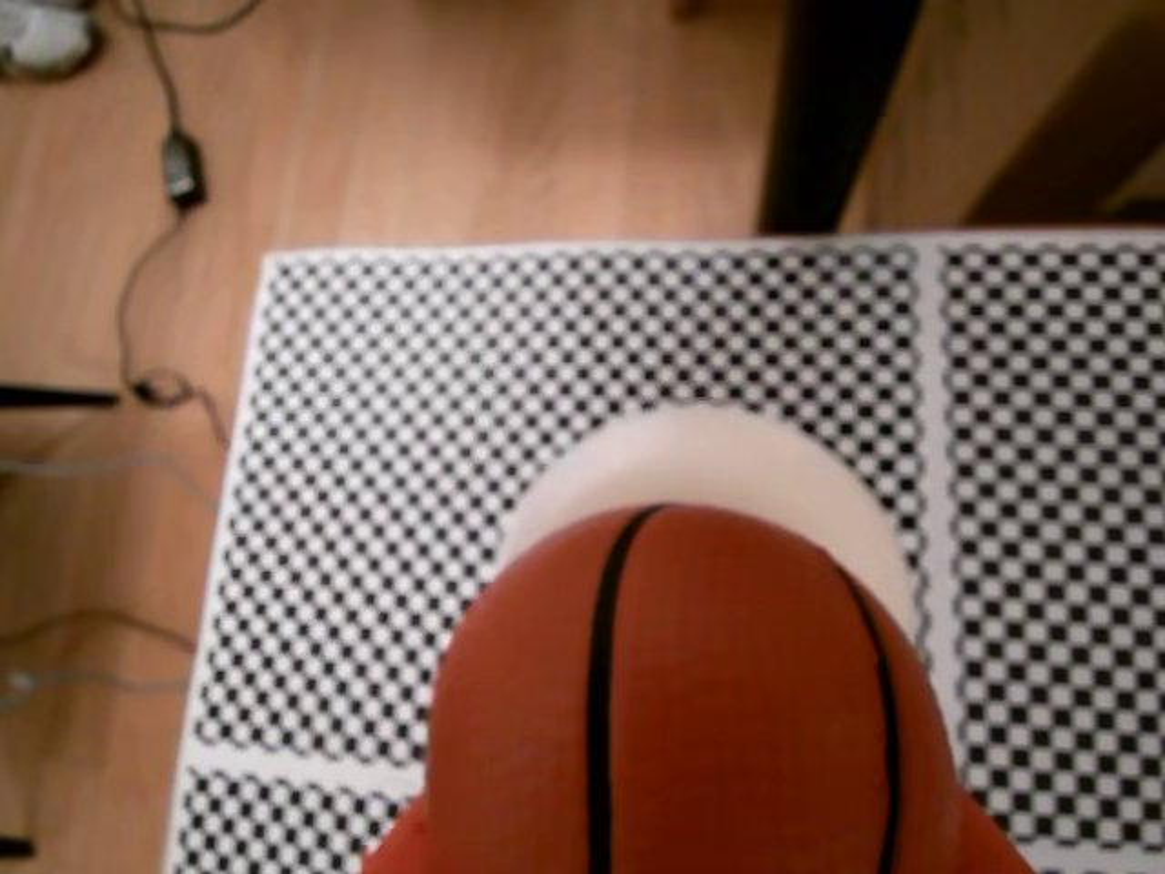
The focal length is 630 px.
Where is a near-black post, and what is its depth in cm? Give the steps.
Position in the image: (827, 111)
Edges: (776, 107), (878, 123)
Span in pixels = √((878 - 776)² + (123 - 107)²) = 103 px
Real span ≈ 3.3 cm
Distance = focal length · real span / span in pixels = 630 · 3.3 / 103 = 20.2 cm
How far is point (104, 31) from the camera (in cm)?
113.2
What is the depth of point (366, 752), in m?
0.23
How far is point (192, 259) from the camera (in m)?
1.01
